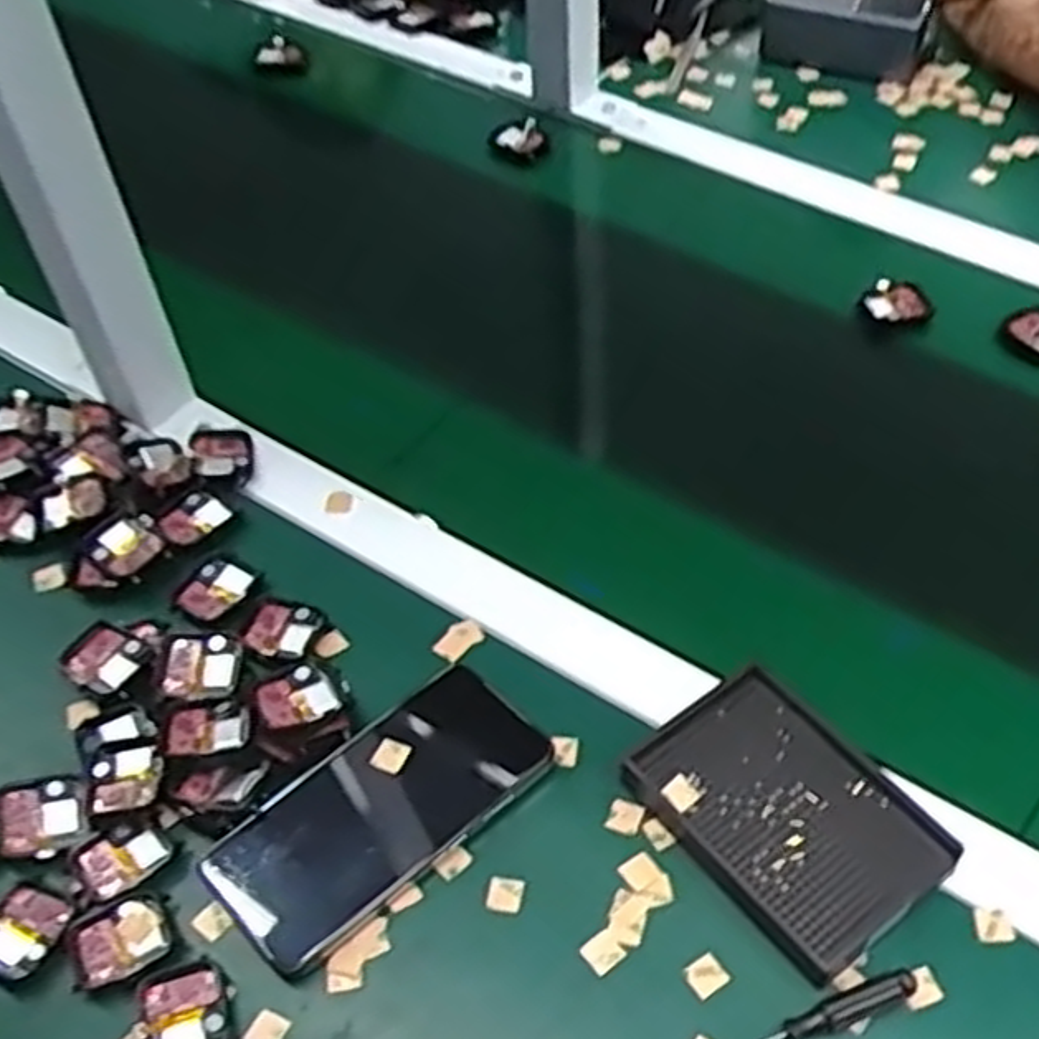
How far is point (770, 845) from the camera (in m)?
0.515
